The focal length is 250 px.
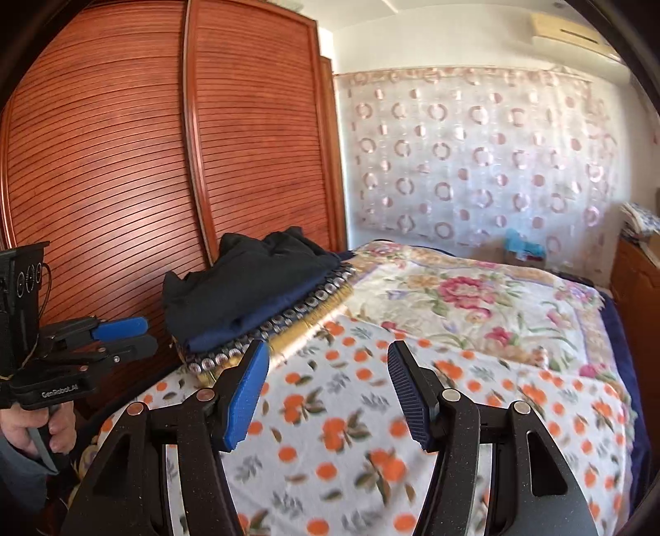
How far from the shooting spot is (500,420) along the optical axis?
59 millimetres

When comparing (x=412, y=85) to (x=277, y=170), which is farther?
(x=412, y=85)

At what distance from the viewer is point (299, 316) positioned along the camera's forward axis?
0.385m

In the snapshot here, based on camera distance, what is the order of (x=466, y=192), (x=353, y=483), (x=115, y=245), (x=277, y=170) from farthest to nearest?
(x=466, y=192)
(x=277, y=170)
(x=115, y=245)
(x=353, y=483)

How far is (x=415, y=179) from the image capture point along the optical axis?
5.813ft

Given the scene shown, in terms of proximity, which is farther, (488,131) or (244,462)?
(488,131)

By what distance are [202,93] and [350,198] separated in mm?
1701

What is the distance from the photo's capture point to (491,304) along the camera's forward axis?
2.796 ft

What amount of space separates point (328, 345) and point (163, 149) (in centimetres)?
77.5

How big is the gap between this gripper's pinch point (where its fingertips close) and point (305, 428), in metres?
0.197

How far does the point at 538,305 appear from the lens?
2.567 ft

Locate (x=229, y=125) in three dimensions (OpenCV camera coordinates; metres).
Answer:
(-0.359, -0.560, 0.747)

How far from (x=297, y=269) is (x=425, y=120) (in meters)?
1.790

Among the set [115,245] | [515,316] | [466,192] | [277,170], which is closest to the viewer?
[115,245]

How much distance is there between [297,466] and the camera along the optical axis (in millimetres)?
218

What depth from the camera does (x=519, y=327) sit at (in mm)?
704

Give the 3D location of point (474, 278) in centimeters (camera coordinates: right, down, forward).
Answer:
(67.9, -0.7, 104.2)

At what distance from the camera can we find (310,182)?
1.147 m

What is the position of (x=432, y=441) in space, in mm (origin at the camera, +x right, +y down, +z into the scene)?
(31, 49, 60)

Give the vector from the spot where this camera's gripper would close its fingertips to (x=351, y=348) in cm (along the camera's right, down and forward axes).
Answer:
(3.5, 7.0, 25.8)

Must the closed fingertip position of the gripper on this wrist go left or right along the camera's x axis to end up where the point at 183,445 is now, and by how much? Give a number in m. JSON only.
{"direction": "left", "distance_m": 0.040}

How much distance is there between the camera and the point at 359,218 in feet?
7.310

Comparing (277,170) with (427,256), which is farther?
(427,256)

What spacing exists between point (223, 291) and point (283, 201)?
0.814 meters

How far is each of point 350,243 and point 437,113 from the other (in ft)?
4.673

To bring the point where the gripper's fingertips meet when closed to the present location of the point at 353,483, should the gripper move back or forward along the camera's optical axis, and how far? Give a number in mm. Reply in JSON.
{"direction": "forward", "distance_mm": 65}

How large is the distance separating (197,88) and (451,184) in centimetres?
170.3
